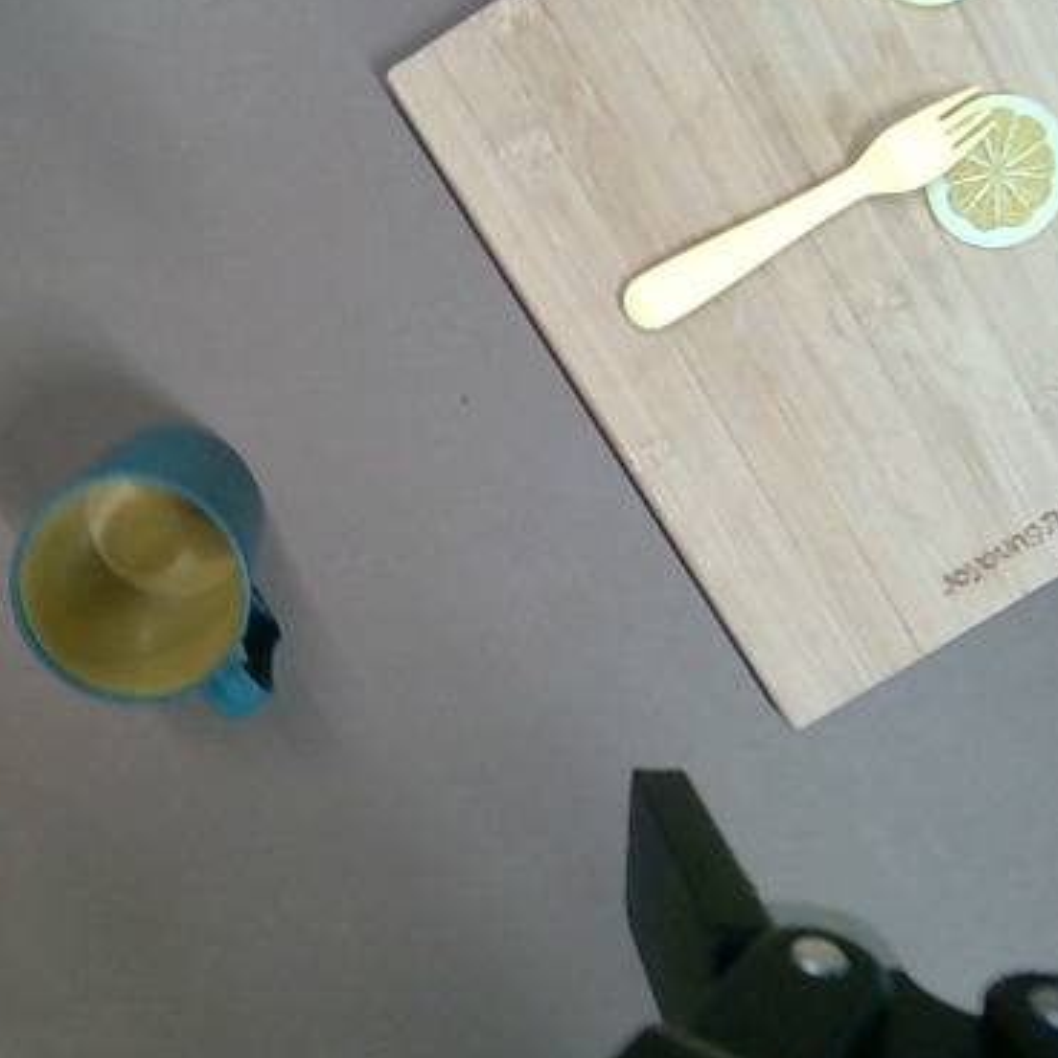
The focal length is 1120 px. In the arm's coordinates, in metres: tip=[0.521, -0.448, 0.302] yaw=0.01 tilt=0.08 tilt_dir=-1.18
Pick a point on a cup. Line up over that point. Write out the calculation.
Cup: at (139, 602)
Where the gripper would land: (326, 433)
Error right in the picture: about -0.080 m
Error up in the picture: about -0.066 m
Picture right, in the arm's axes = (cos(yaw), sin(yaw)) = (cos(0.01), sin(0.01)) = (1.000, 0.010)
Picture up, in the arm's axes = (-sin(yaw), cos(yaw)) = (-0.010, 1.000)
Move = error right * picture right + error up * picture up = -0.080 * (1.000, 0.010) + (-0.066) * (-0.010, 1.000) = (-0.079, -0.067) m
Goal = tip + move = (0.521, -0.448) + (-0.079, -0.067) = (0.442, -0.515) m
Length of the move = sqrt((-0.079)^2 + (-0.067)^2) = 0.104 m
Lined up already (within 0.02 m)? 0.104 >= 0.02, so no
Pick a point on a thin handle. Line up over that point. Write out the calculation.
Thin handle: at (700, 271)
Where the gripper would land: (326, 433)
Error right in the picture: about 0.149 m
Error up in the picture: about 0.066 m
Picture right, in the arm's axes = (cos(yaw), sin(yaw)) = (cos(0.01), sin(0.01)) = (1.000, 0.010)
Picture up, in the arm's axes = (-sin(yaw), cos(yaw)) = (-0.010, 1.000)
Move = error right * picture right + error up * picture up = 0.149 * (1.000, 0.010) + 0.066 * (-0.010, 1.000) = (0.148, 0.067) m
Goal = tip + move = (0.521, -0.448) + (0.148, 0.067) = (0.669, -0.381) m
Length of the move = sqrt(0.148^2 + 0.067^2) = 0.162 m
Lined up already (within 0.02 m)? 0.162 >= 0.02, so no
